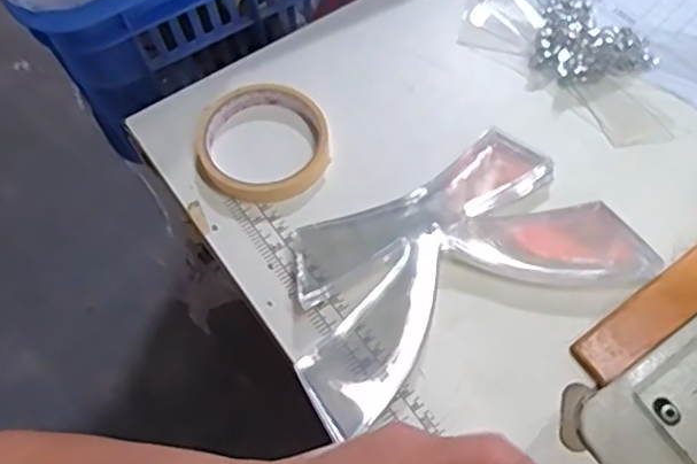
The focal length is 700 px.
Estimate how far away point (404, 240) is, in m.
0.441
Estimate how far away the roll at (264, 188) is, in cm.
48.3
